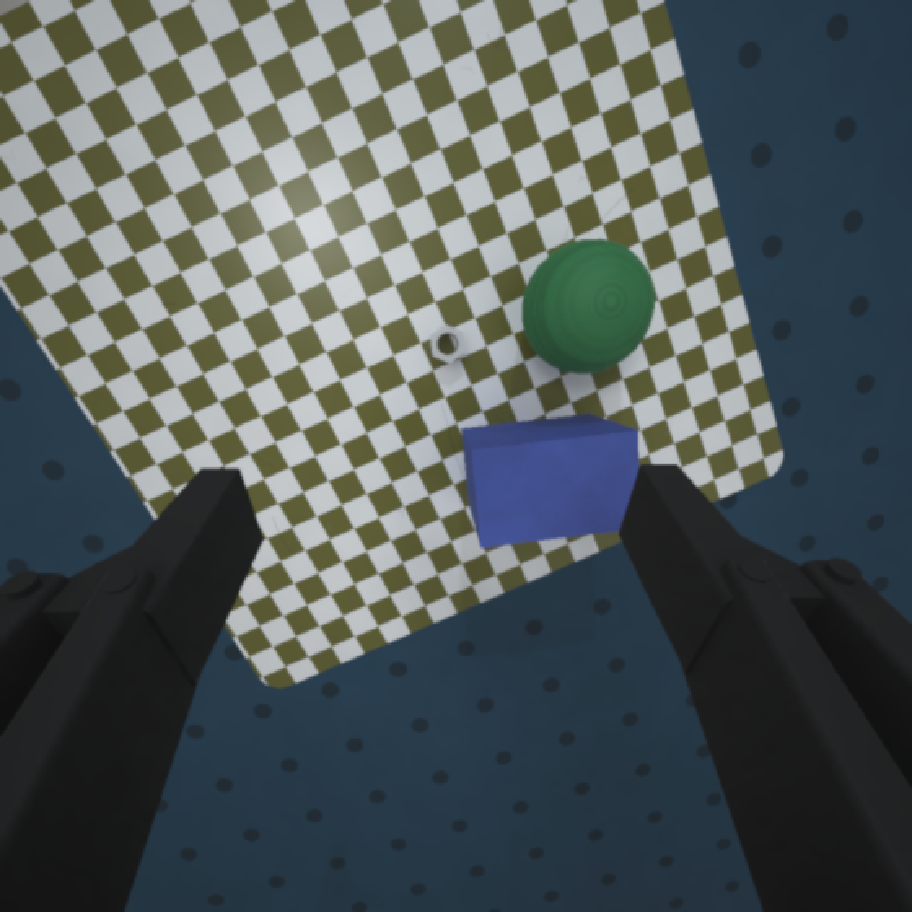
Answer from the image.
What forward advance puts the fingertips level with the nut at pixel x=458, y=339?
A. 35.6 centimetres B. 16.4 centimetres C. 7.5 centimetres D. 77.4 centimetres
B
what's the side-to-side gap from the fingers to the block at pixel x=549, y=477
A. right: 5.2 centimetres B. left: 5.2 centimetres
A
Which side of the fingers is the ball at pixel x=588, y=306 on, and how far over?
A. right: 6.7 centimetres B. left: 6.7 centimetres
A
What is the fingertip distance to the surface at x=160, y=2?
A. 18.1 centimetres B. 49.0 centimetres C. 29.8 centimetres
C
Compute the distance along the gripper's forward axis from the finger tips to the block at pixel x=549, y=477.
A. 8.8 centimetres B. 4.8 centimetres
A
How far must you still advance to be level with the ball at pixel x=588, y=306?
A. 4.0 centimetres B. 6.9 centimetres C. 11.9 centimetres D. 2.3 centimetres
C
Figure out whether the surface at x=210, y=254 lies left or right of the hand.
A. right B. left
B
